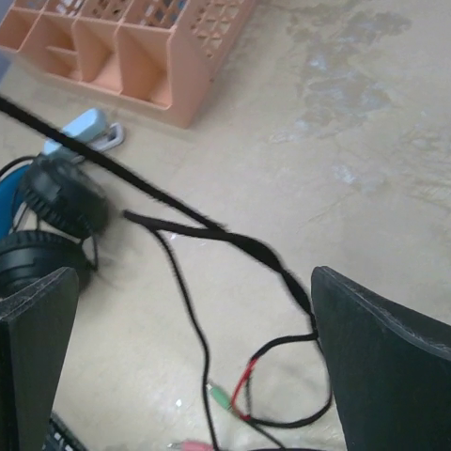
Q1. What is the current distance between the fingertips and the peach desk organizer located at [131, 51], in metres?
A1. 0.399

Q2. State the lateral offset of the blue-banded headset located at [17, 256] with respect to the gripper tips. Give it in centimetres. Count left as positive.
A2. 17.7

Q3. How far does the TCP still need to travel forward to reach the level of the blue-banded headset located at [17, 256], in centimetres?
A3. 15.0

